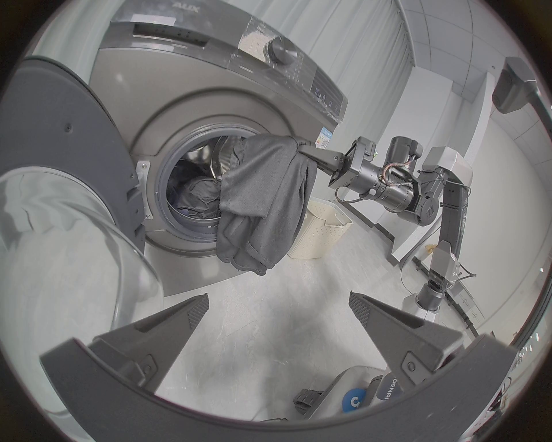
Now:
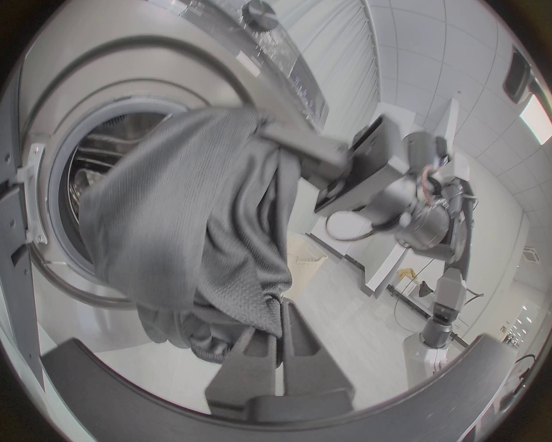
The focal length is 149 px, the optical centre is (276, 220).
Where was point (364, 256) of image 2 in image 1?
[394, 227]
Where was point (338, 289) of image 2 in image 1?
[364, 255]
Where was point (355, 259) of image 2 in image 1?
[386, 229]
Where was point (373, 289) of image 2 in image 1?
[398, 259]
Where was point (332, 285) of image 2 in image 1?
[358, 251]
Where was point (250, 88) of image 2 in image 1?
[284, 107]
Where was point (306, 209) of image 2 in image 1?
hidden
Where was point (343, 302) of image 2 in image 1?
[366, 267]
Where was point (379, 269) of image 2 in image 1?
[406, 240]
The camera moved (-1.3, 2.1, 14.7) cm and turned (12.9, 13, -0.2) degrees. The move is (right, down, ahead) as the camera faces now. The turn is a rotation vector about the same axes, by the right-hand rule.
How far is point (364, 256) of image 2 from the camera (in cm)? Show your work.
Match in image 1: (394, 227)
Lens distortion: too large to triangulate
Estimated depth ≈ 228.3 cm
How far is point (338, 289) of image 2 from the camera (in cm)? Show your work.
Match in image 1: (364, 255)
Lens distortion: too large to triangulate
Estimated depth ≈ 130.1 cm
